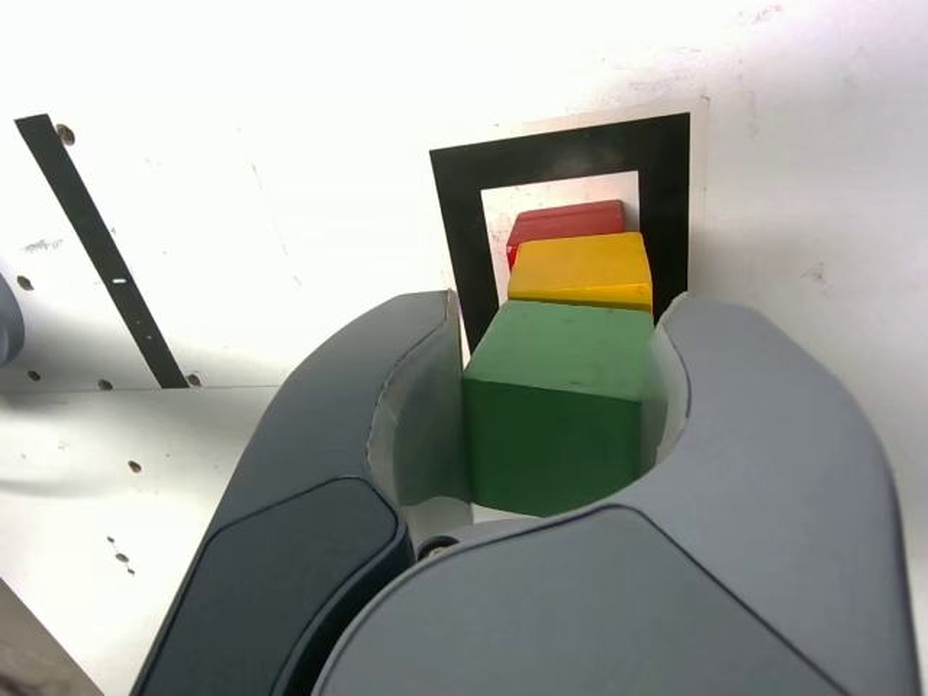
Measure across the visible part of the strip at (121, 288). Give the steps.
Physical size ≈ 14.9 cm
Opposite edges: (30, 117), (175, 387)
Apparent size = √((175 − 30)² + (387 − 117)²) = 306 px
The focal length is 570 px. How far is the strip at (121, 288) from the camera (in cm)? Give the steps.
Distance = focal length × physical size ÷ apparent size = 570 × 14.9 ÷ 306 = 27.8 cm
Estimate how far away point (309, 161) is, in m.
0.238
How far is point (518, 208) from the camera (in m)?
0.230
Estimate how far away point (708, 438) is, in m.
0.069
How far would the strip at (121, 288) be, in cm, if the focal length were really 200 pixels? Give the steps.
Distance = focal length × physical size ÷ apparent size = 200 × 14.9 ÷ 306 = 9.7 cm
